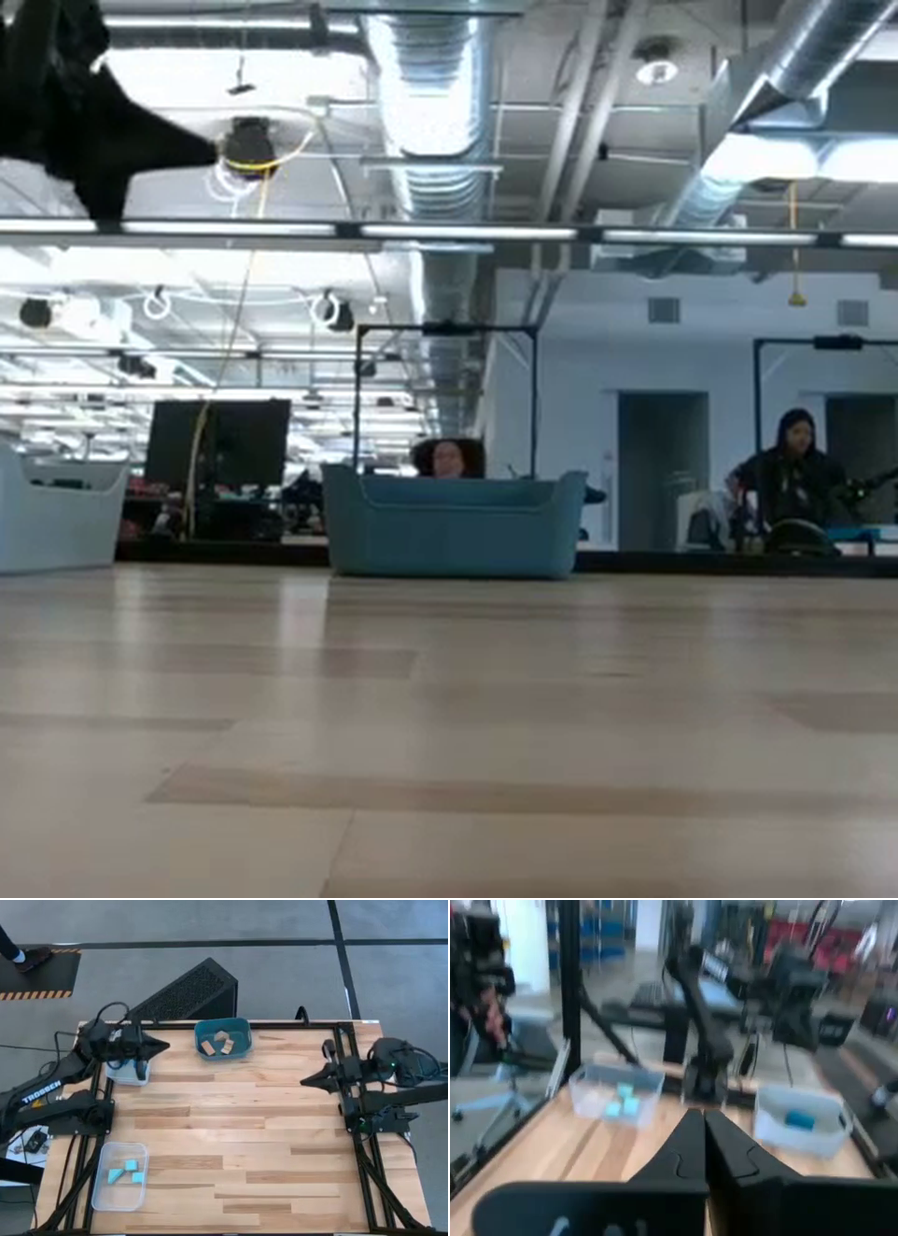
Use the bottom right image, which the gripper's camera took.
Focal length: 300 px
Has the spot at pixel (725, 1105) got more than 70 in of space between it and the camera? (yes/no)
no
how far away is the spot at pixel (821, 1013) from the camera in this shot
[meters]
Maybe 0.510 m.
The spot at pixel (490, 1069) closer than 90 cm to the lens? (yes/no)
no
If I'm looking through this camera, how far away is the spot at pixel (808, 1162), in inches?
25.1 in from the camera.
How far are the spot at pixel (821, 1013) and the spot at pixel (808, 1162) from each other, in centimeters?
Roughly 31.9 cm.
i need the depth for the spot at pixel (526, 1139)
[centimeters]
It's roughly 59.2 cm from the lens.
